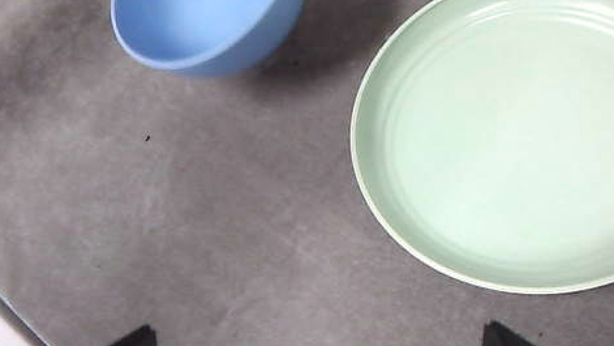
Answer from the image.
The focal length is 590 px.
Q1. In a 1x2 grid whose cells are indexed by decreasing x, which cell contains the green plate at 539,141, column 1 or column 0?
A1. column 0

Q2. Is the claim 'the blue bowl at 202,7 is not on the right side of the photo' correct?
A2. yes

